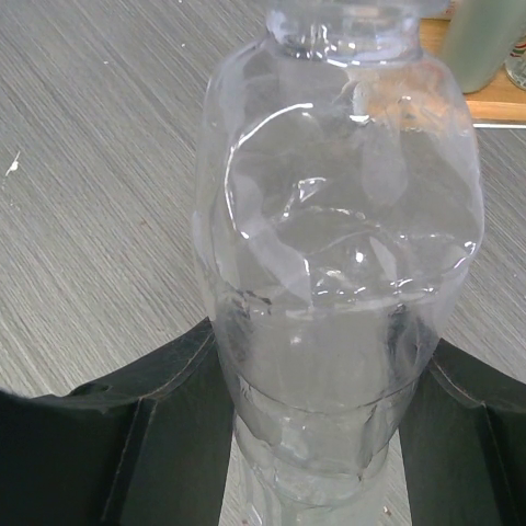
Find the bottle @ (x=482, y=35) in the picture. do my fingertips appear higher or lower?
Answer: lower
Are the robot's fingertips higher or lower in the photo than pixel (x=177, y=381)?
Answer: higher
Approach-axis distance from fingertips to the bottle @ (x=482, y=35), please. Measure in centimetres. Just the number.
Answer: 29.0
